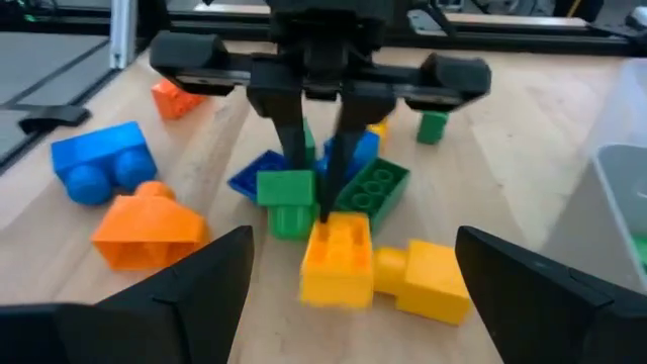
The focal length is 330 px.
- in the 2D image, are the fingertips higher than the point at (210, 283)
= yes
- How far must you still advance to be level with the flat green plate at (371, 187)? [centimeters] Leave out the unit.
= 12.8
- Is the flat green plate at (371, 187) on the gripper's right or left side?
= right
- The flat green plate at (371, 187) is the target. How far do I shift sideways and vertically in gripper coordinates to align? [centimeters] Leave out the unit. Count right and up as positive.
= 2.3, -3.1
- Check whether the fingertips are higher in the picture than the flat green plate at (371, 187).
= no
